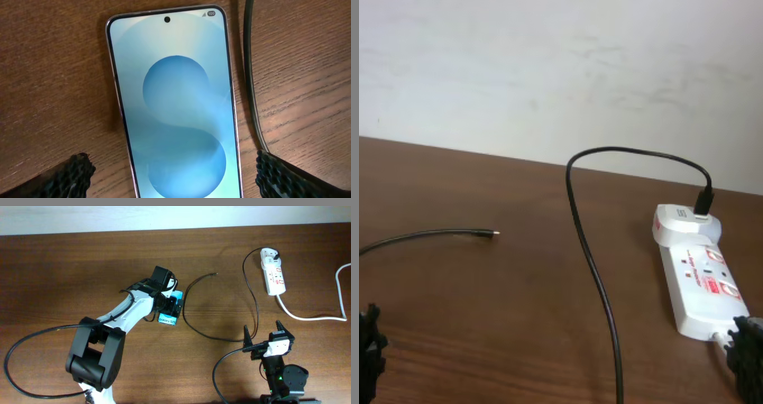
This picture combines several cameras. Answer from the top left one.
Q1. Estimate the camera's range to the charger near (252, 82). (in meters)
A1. 0.120 m

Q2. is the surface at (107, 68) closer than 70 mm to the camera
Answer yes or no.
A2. no

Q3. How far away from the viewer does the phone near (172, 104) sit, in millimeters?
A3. 109 mm

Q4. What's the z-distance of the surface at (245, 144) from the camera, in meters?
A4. 0.128 m

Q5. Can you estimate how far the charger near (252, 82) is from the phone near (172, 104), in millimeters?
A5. 56 mm

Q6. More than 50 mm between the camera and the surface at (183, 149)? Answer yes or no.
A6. yes

